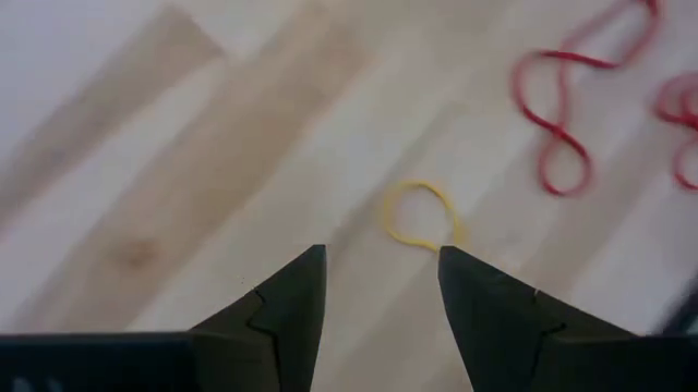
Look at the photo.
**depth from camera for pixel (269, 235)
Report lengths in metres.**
approx. 0.173 m

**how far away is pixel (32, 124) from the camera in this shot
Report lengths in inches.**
approx. 6.1 in

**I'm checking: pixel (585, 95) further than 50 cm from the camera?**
no

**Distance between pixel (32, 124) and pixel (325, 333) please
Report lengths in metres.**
approx. 0.165 m

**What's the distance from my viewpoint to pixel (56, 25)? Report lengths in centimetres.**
approx. 15.3 cm

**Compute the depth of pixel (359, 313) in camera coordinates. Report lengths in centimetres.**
approx. 18.2 cm

